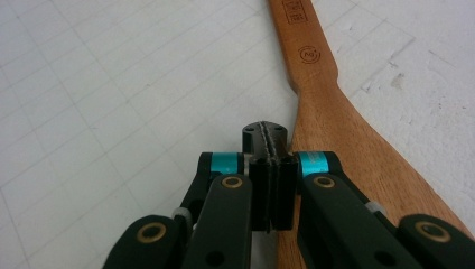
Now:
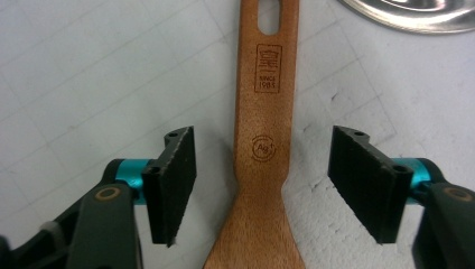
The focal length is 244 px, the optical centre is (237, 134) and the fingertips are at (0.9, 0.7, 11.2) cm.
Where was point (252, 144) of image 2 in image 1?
[299, 53]
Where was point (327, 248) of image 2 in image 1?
[410, 141]
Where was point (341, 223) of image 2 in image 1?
[410, 114]
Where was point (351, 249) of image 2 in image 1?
[436, 137]
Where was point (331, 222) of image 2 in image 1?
[400, 115]
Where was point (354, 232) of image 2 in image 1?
[429, 120]
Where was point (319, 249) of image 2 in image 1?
[403, 144]
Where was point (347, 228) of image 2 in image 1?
[420, 117]
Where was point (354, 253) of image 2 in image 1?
[443, 141]
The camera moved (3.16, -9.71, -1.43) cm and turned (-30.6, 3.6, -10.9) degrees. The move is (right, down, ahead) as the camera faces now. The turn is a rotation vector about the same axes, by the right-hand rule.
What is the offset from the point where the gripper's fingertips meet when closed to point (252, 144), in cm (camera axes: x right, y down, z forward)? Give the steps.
In image 1: (299, 53)
Lens distortion: small
With the camera's turn undone = (299, 53) rotated by (30.6, -3.6, 10.9) degrees = (340, -120)
Shift in y = -120 - 144 = -264 px
Pixels from centre = -120 - 134 = -254 px
Depth = (focal length * move down - pixels from centre * move ahead) / shift = (244 * (-9.71) - (-254) * (-1.43)) / (-264) = (-2369.24 - 363.22) / (-264) = -2732.46 / (-264) = 10.4 cm
Right of the camera = (x - centre x) * depth / focal length = (252 - 237) * 10.4 / 244 = 0.6 cm
Down from the camera = (y - centre y) * depth / focal length = (144 - 134) * 10.4 / 244 = 0.4 cm
Offset = (right, down, depth) - fingertips = (0.6, 0.4, 10.4) - (0.9, 0.7, 11.2) = (-0.3, -0.3, -0.8) cm
Between the fingers? yes
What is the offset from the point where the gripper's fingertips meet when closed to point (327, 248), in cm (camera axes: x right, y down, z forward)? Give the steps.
In image 1: (410, 141)
Lens distortion: small
With the camera's turn undone = (410, 141) rotated by (30.6, -3.6, 10.9) degrees = (411, 39)
Shift in y = 39 - 248 = -209 px
Pixels from centre = 39 - 134 = -95 px
Depth = (focal length * move down - pixels from centre * move ahead) / shift = (244 * (-9.71) - (-95) * (-1.43)) / (-209) = (-2369.24 - 135.85) / (-209) = -2505.09 / (-209) = 12.0 cm
Right of the camera = (x - centre x) * depth / focal length = (327 - 237) * 12.0 / 244 = 4.4 cm
Down from the camera = (y - centre y) * depth / focal length = (248 - 134) * 12.0 / 244 = 5.6 cm
Offset = (right, down, depth) - fingertips = (4.4, 5.6, 12.0) - (0.9, 0.7, 11.2) = (3.5, 4.9, 0.8) cm
Between the fingers? no
